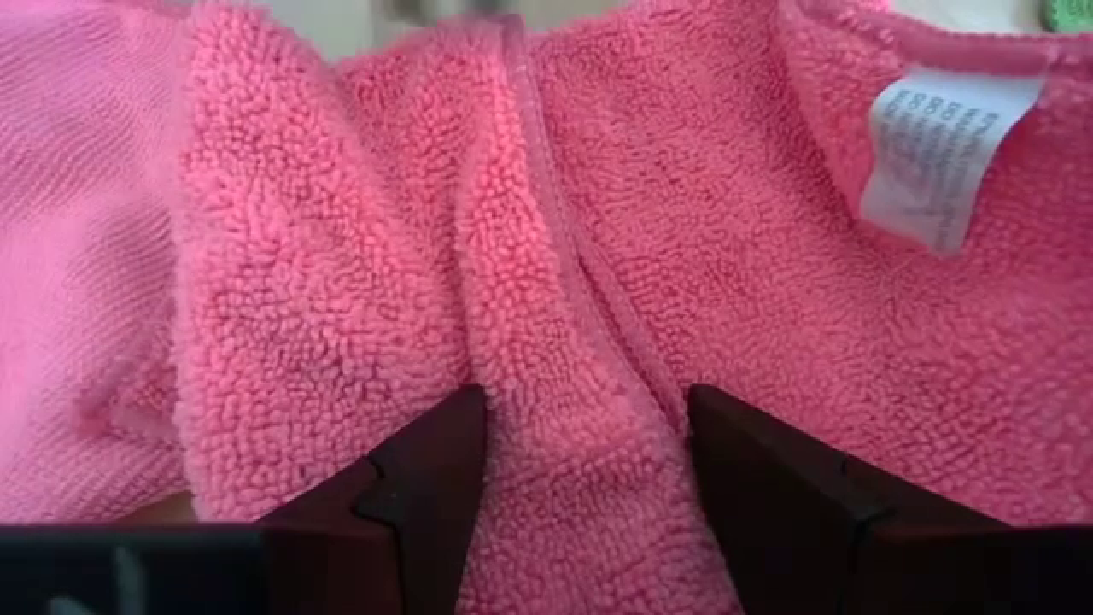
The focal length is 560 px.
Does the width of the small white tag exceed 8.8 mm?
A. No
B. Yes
B.
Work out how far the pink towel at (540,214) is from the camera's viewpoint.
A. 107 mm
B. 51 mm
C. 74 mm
A.
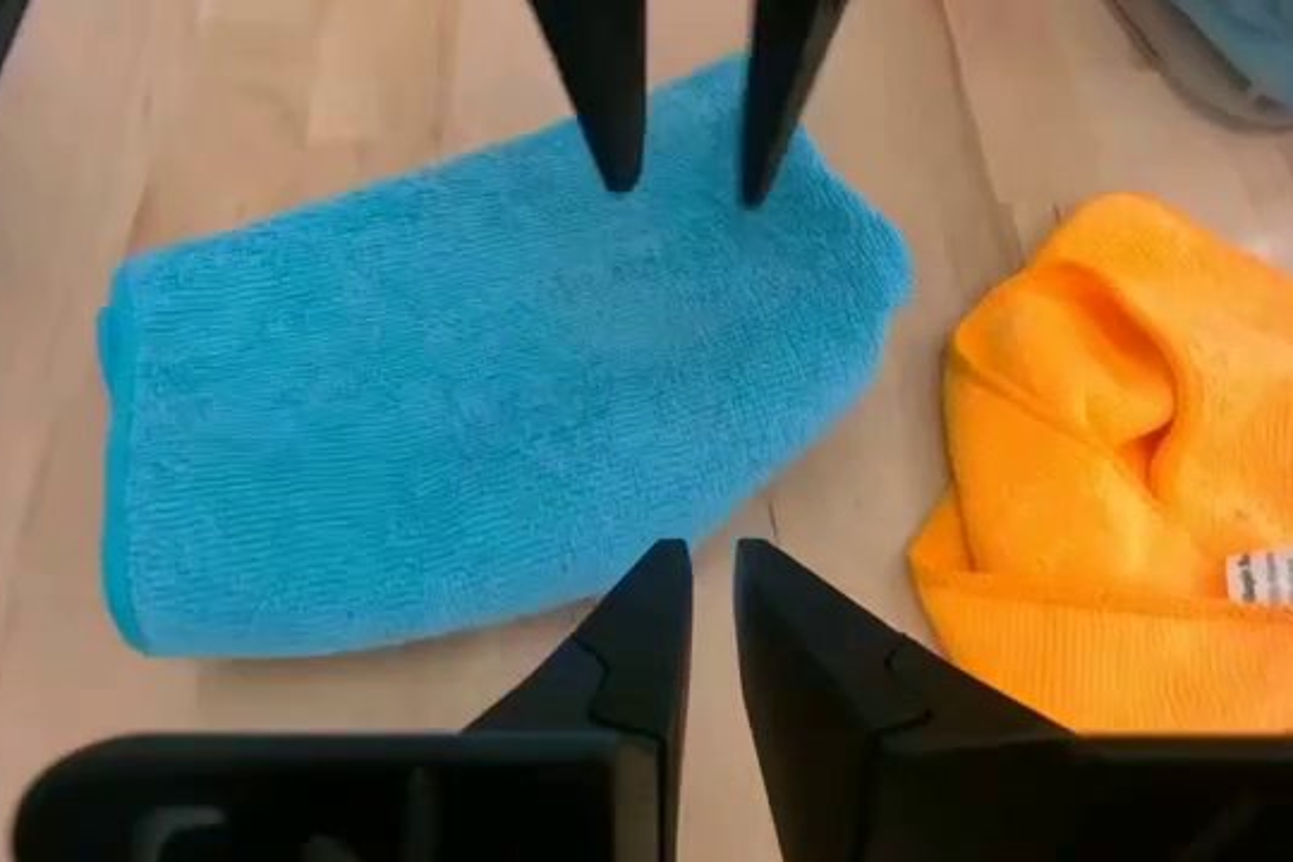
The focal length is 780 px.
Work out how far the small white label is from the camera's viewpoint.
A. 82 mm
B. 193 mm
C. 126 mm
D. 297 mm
B.
